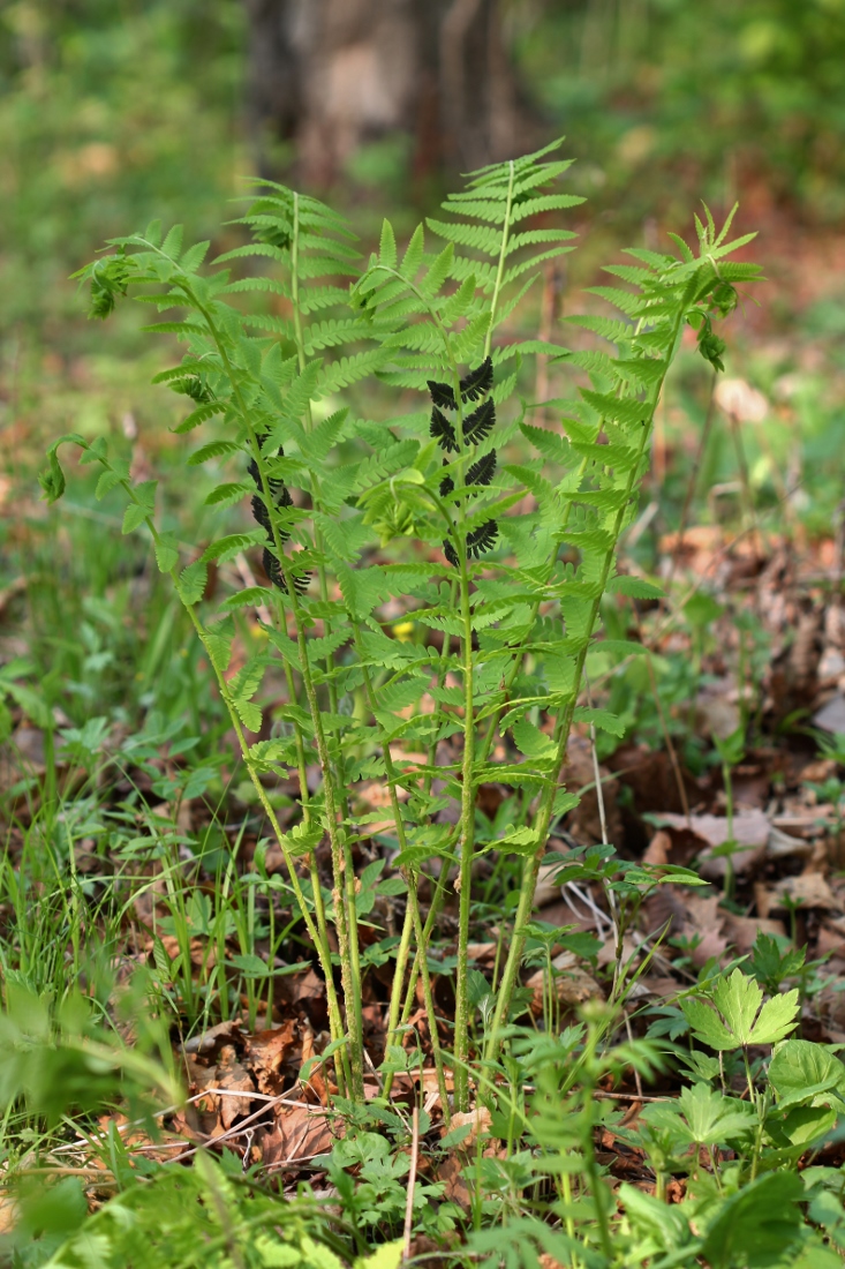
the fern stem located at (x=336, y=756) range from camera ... 97 centimetres.
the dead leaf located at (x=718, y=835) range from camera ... 129 centimetres.
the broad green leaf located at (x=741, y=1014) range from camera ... 97 centimetres.
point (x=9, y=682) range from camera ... 131 centimetres.
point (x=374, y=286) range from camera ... 92 centimetres.
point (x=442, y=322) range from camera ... 91 centimetres.
